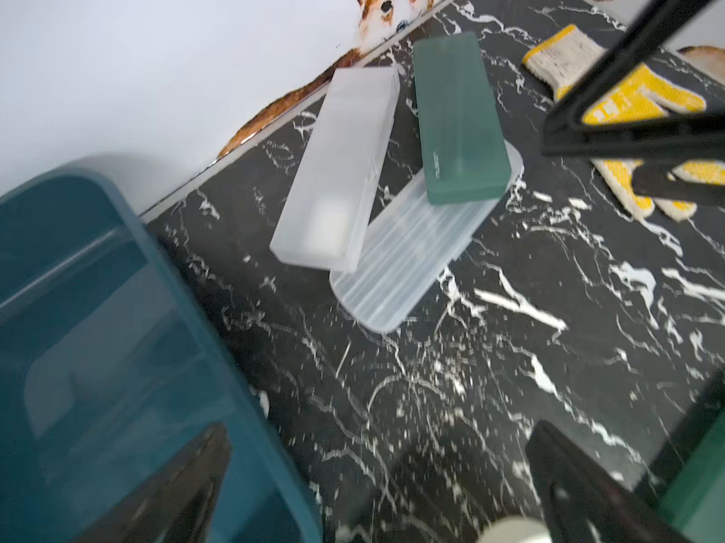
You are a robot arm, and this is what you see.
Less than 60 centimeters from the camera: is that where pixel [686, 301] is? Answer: yep
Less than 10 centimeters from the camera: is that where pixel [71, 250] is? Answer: nope
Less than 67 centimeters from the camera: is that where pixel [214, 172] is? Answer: yep
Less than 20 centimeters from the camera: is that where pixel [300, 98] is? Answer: nope
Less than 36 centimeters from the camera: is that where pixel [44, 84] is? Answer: yep
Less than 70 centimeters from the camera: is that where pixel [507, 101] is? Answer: yep
